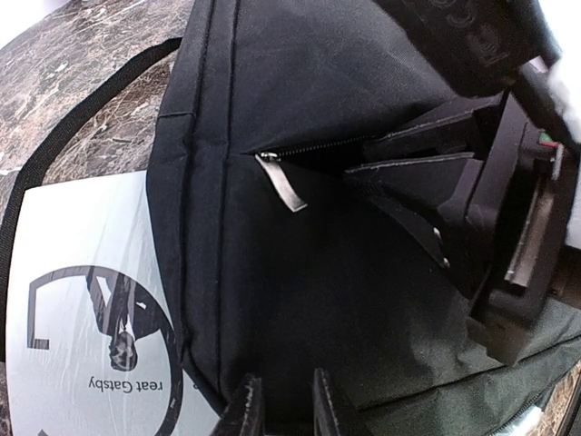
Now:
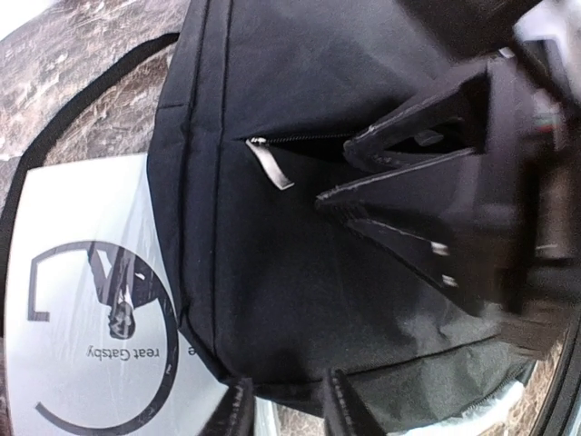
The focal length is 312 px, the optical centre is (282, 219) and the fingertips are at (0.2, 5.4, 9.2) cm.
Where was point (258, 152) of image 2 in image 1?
[268, 168]
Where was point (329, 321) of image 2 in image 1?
[343, 354]
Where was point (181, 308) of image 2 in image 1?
[182, 342]
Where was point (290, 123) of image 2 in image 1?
[303, 133]
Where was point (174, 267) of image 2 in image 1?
[176, 297]
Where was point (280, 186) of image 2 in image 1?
[292, 208]
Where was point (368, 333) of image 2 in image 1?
[383, 365]
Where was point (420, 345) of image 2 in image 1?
[437, 375]
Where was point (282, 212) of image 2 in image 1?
[294, 236]
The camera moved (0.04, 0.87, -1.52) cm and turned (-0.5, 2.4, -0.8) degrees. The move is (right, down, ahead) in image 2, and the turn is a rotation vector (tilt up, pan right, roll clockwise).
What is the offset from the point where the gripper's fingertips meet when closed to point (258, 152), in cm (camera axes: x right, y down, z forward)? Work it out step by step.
In image 1: (268, 168)
Lens distortion: too large to triangulate
Estimated depth: about 14.0 cm
Right of the camera = (x - centre x) * depth / focal length = (258 - 282) * 14.0 / 312 = -1.1 cm
Down from the camera = (y - centre y) * depth / focal length = (152 - 219) * 14.0 / 312 = -3.0 cm
From the fingertips = (right, down, depth) - fingertips = (-1.1, -3.0, 14.0) - (0.2, 5.4, 9.2) = (-1.3, -8.4, 4.8) cm
Between the fingers? no
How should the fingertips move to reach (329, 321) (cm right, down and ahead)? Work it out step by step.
In image 1: (343, 354)
Lens distortion: too large to triangulate
Estimated depth: about 12.2 cm
Right of the camera: about 1.9 cm
Down from the camera: about 4.2 cm
From the fingertips = (right, down, depth) - fingertips = (1.9, 4.2, 12.2) - (0.2, 5.4, 9.2) = (1.7, -1.2, 3.0) cm
Between the fingers? no
